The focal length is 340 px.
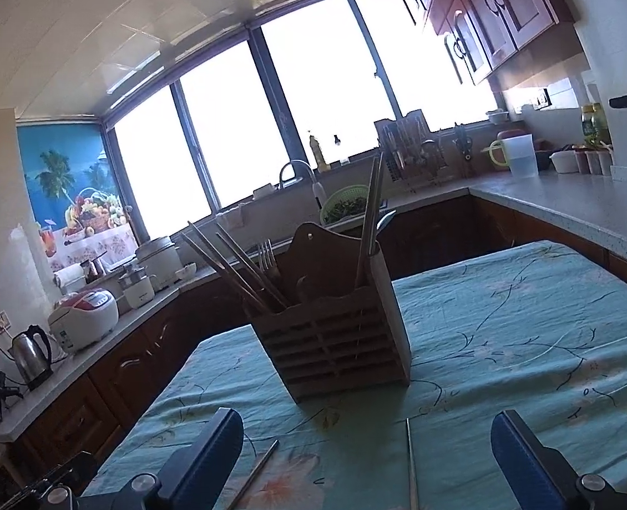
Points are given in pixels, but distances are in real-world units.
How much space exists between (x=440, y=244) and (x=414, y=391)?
984mm

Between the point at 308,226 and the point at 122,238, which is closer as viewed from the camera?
the point at 308,226

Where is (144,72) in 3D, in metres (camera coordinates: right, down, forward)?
(-1.099, -1.196, 1.764)

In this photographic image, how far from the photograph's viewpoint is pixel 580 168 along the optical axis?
732 mm

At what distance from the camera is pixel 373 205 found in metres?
0.286

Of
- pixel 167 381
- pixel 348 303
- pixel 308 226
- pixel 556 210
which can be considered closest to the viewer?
pixel 348 303

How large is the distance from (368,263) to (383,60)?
74.79 inches

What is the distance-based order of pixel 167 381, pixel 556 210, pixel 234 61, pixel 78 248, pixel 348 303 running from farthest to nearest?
pixel 234 61
pixel 78 248
pixel 167 381
pixel 556 210
pixel 348 303

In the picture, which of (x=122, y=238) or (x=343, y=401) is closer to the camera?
(x=343, y=401)

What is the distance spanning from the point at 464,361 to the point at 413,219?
0.945 m

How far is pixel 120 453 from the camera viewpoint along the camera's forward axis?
341 mm

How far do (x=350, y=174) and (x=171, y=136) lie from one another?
1.170 meters

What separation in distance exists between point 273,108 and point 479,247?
4.525 feet

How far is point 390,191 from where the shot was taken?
1.585 metres

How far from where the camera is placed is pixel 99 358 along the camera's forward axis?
35.75 inches

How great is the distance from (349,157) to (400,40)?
2.650 ft

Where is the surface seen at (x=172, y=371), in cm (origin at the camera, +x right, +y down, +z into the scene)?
(-57.4, 43.2, 122.6)

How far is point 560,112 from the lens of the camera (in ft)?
3.607

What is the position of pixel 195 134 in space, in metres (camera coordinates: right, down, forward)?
(-0.736, -0.757, 1.941)

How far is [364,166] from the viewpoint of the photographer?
169.5 centimetres

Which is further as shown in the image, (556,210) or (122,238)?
(122,238)

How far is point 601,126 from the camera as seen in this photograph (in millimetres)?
694

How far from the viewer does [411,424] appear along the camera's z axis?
0.231m
